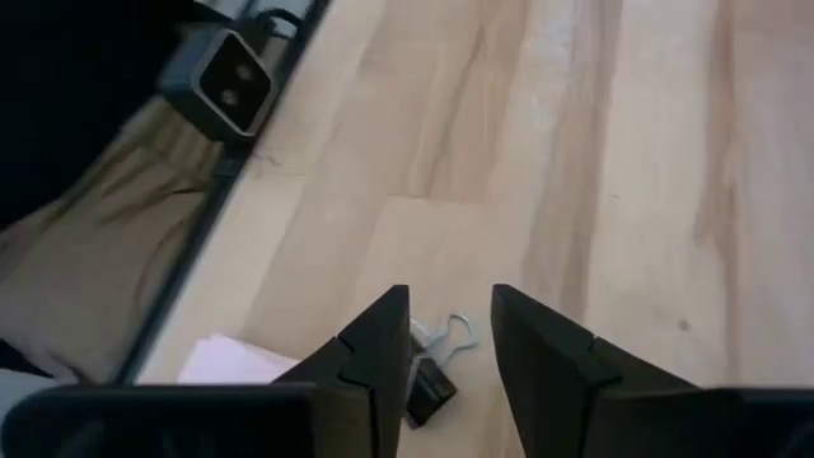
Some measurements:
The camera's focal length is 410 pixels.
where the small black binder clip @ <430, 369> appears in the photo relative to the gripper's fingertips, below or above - below
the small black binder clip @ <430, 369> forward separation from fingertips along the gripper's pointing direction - 1.1 inches
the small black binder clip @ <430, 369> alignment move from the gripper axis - left by 0.1 inches / down by 1.8 inches
